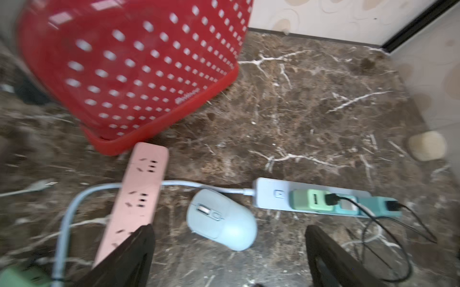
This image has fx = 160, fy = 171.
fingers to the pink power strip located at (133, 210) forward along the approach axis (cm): 8.0
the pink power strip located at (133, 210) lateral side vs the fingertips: left
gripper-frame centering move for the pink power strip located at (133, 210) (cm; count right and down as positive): [-11.7, 7.2]
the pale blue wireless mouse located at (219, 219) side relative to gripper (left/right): left
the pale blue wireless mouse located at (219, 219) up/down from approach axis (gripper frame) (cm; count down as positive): 9.8
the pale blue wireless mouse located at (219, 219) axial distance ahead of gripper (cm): 9.0
